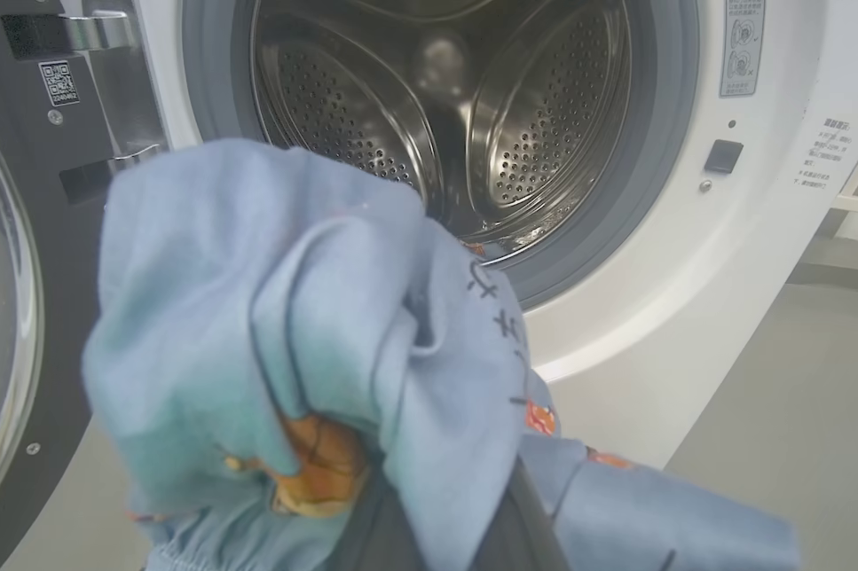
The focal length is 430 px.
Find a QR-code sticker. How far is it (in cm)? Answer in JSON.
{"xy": [59, 82], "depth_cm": 20.2}
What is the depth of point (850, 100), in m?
0.263
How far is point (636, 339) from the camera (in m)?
0.370
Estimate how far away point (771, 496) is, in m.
0.596
